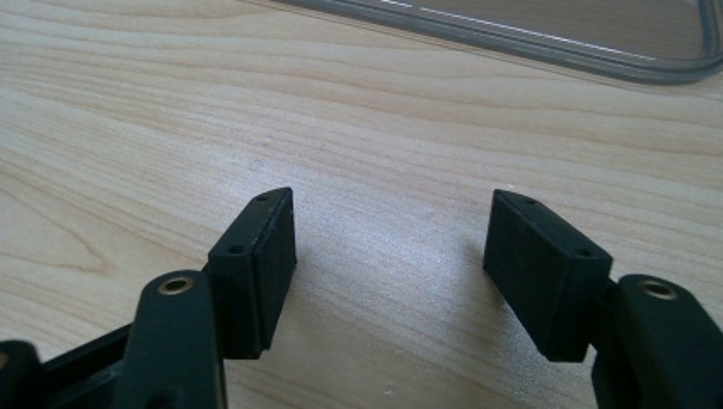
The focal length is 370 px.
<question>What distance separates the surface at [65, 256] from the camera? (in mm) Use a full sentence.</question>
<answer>From the lens, the surface at [65, 256] is about 112 mm away.</answer>
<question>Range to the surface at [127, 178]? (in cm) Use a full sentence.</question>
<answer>Measured from the camera, the surface at [127, 178] is 12.6 cm away.</answer>
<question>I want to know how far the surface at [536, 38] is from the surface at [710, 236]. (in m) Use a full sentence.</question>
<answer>Between the surface at [536, 38] and the surface at [710, 236], the distance is 0.099 m.</answer>
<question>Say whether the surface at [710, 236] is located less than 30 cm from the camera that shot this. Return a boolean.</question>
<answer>True</answer>
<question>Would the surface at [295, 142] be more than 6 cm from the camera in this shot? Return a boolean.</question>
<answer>True</answer>
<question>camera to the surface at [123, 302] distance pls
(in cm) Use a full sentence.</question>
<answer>Looking through the camera, the surface at [123, 302] is about 10.6 cm away.</answer>
